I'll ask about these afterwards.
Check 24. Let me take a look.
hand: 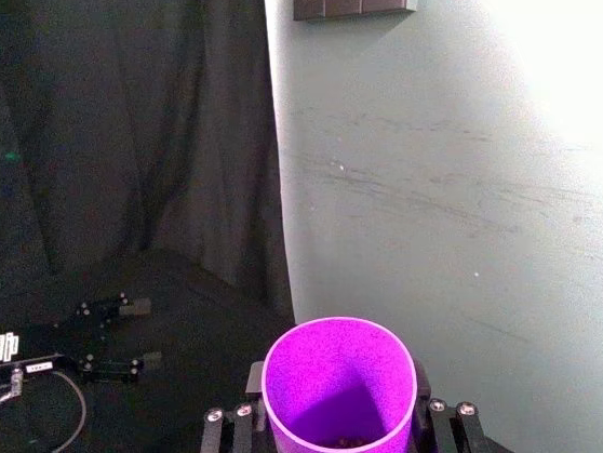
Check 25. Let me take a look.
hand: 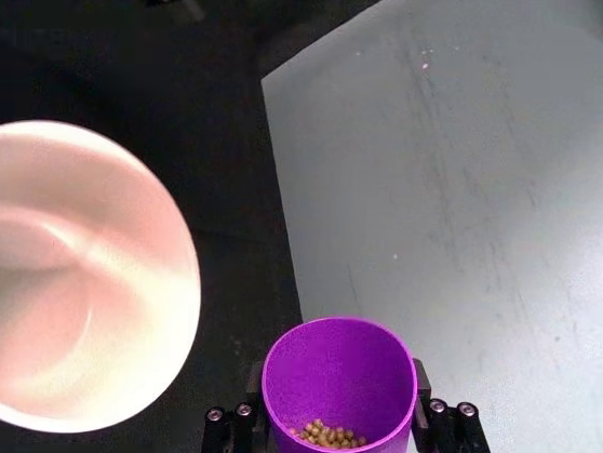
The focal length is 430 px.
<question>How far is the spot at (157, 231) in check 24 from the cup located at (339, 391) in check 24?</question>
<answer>85.7 cm.</answer>
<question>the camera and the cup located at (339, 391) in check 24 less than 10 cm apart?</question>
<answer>No.</answer>
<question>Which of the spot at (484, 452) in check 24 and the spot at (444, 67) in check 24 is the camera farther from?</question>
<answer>The spot at (444, 67) in check 24.</answer>
